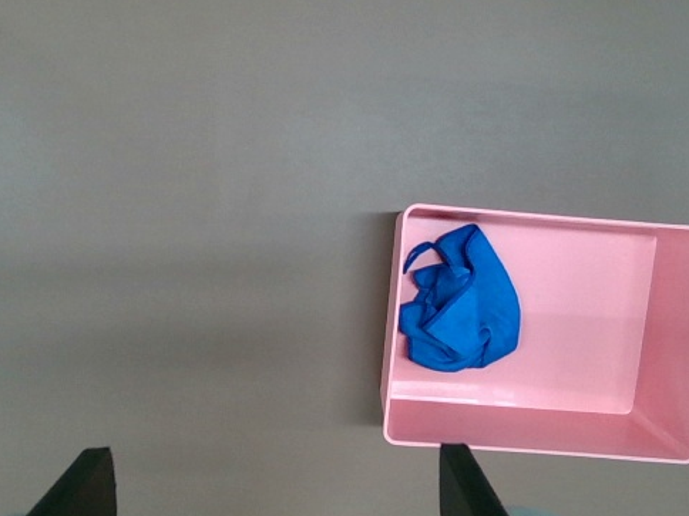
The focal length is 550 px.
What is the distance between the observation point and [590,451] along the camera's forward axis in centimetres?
58.0

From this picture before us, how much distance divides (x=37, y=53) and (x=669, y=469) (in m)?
0.881

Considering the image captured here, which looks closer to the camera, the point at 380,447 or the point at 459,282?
the point at 459,282

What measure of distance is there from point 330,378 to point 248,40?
15.52 inches

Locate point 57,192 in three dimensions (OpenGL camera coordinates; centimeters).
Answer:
(-32.4, 7.4, -60.2)

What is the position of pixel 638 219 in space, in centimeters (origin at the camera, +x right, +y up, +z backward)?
(33.5, 4.4, -64.4)

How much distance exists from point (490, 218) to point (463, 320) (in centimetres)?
12.3

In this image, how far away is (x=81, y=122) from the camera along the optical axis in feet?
1.952

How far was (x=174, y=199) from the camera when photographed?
2.004ft

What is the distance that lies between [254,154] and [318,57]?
0.127 meters

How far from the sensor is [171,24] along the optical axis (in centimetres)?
58.8

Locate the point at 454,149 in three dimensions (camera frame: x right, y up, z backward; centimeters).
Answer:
(12.3, 12.1, -62.3)

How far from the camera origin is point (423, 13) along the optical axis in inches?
23.71

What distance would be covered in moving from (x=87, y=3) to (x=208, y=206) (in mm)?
256

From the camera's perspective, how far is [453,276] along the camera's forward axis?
1.980 ft

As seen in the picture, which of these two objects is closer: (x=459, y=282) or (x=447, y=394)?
(x=459, y=282)

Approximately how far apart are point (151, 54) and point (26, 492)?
0.541m

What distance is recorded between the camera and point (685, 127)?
63.4 cm

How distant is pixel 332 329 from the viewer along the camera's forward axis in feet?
2.101

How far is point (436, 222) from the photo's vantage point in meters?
0.631
